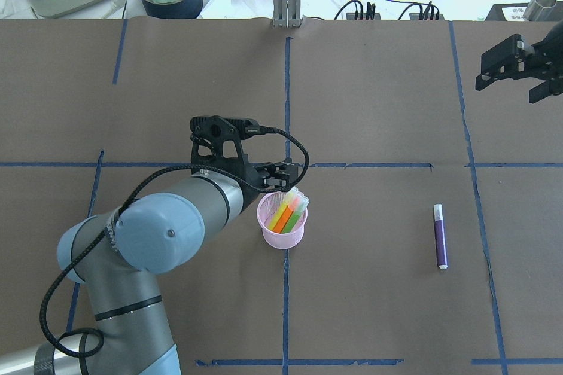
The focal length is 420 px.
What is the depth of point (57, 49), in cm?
99.9
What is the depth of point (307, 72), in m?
0.98
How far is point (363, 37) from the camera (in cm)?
102.4
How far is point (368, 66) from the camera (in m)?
0.99
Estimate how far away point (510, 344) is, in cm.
77.0
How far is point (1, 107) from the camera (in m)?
0.94
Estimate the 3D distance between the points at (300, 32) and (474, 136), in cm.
48.0
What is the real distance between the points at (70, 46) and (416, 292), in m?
0.97
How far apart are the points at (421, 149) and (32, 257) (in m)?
0.83
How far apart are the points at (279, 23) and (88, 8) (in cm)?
58.5
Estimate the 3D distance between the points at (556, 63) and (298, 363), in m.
0.60
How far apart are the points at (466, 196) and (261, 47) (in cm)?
59.0
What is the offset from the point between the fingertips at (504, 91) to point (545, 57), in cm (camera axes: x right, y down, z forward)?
-0.4, -0.9, -11.0
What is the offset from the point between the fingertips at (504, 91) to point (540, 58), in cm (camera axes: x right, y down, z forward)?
-1.1, -0.9, -11.0
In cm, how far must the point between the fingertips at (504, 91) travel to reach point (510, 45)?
11.7
